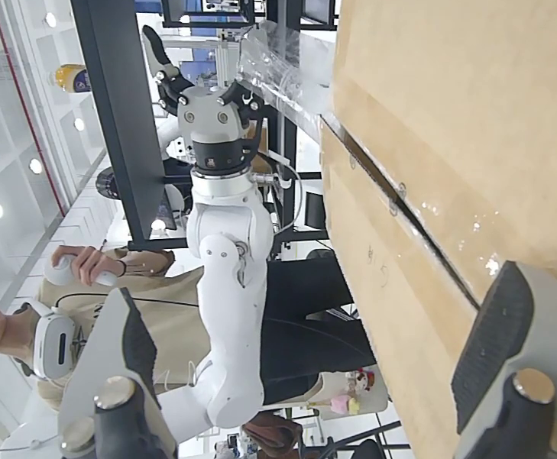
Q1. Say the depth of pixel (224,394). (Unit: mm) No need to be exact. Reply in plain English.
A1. The camera is 556 millimetres from pixel (224,394).

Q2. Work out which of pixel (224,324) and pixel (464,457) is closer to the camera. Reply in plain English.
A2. Pixel (464,457).

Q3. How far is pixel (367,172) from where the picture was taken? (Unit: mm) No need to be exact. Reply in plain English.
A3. It's roughly 216 millimetres from the lens.

